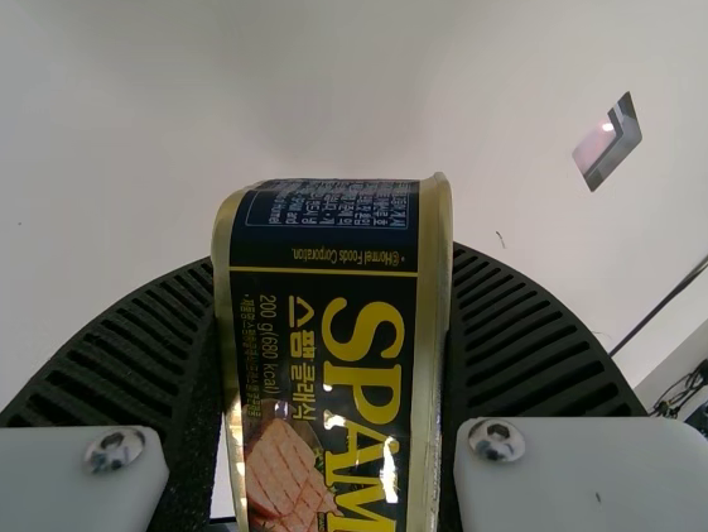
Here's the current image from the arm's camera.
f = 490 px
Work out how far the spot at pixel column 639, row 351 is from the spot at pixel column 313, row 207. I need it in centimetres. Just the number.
77.1
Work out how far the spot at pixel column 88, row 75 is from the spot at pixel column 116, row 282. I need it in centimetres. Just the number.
8.4
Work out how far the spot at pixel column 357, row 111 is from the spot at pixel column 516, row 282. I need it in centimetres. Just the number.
12.9
